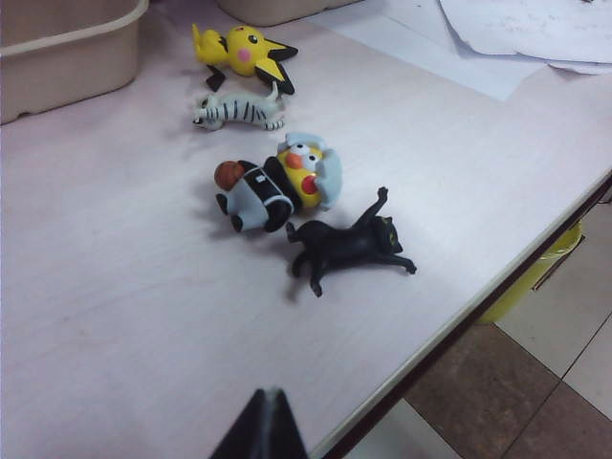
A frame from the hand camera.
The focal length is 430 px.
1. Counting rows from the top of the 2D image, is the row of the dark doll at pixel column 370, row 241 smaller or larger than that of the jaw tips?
smaller
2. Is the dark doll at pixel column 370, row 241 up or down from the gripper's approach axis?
down
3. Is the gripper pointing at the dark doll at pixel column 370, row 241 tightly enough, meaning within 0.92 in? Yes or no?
no
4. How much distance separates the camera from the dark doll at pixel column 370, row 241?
7.7 in
